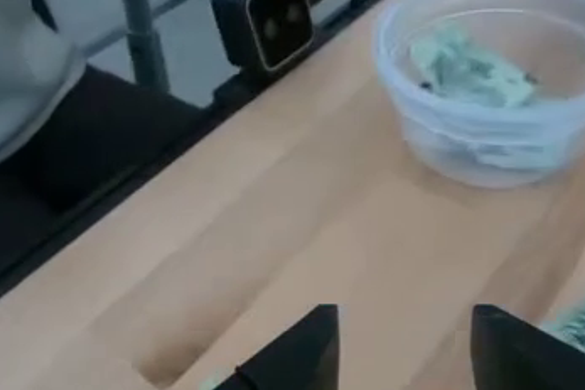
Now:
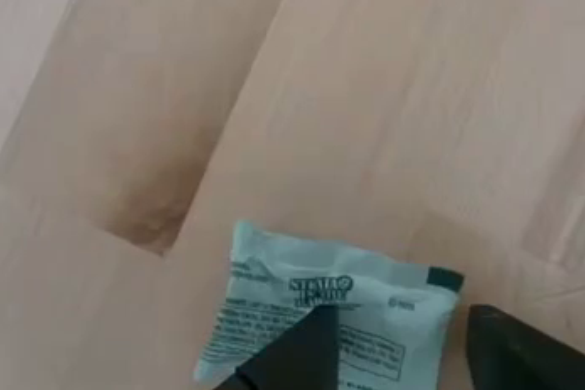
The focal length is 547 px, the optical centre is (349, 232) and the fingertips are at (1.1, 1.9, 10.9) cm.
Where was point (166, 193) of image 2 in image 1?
[179, 359]
